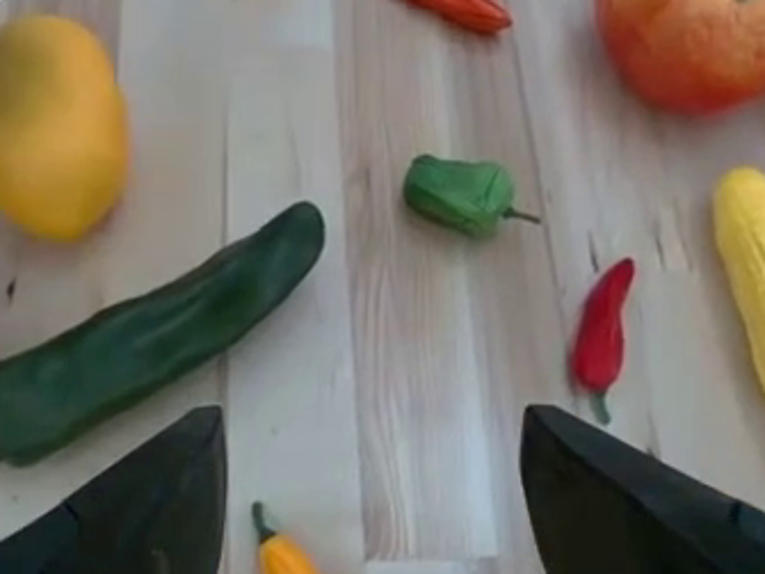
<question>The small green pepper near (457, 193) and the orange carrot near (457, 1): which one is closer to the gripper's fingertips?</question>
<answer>small green pepper</answer>
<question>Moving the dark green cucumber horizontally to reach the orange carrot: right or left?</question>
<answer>right</answer>
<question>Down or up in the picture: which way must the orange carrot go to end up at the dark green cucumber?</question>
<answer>down</answer>
